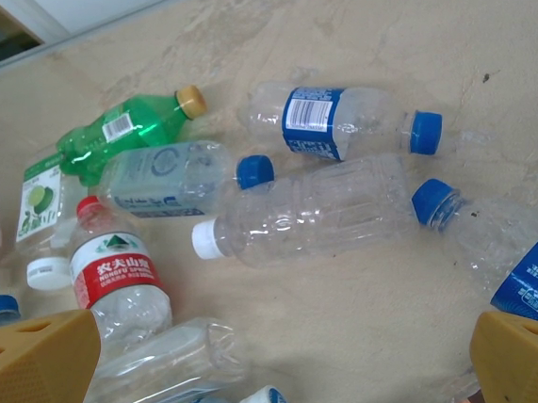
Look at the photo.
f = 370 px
Should a gripper that must stay clear of the white cap at (48, 274) avoid moving right from the green bottle at (148, 120), as seen by the camera? Answer: No
Were the wrist camera rolled upside down about its lens axis, would the white cap at (48, 274) show up to the right or left of the green bottle at (148, 120)? Answer: Right
If a level laser beam moves upward across the image from its bottom, which of the white cap at (48, 274) or the yellow cap at (190, 98) does it cross first? Answer: The white cap
